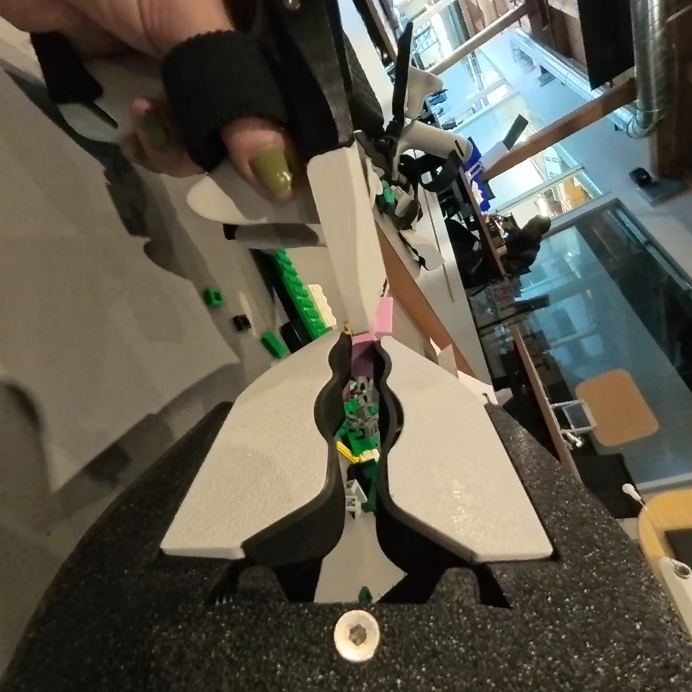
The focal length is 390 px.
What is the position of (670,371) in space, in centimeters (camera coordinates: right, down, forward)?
(318.6, 25.7, 365.8)

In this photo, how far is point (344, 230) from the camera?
0.393ft

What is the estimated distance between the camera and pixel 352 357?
0.443 feet

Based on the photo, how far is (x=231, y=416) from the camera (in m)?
0.090

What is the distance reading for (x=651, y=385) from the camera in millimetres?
3689

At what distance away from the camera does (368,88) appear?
0.447 meters

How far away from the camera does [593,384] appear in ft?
5.951

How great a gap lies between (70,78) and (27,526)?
5.86 inches

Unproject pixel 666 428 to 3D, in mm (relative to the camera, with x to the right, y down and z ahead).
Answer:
(2947, 766, 3395)

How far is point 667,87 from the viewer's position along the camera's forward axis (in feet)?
13.144

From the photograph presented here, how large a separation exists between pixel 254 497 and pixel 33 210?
13.5cm

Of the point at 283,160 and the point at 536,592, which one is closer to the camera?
the point at 536,592

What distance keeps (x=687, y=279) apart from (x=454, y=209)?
257.5 cm

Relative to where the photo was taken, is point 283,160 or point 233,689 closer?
point 233,689

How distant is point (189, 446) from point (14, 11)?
151mm

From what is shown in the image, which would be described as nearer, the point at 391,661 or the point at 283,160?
the point at 391,661

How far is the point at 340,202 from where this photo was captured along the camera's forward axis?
11.8cm

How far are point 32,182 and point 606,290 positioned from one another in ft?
18.111

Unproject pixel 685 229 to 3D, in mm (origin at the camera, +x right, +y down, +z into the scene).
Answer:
(3851, -1295, 4309)

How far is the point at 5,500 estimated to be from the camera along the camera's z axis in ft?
0.330

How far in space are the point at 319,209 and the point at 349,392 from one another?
14.7 cm
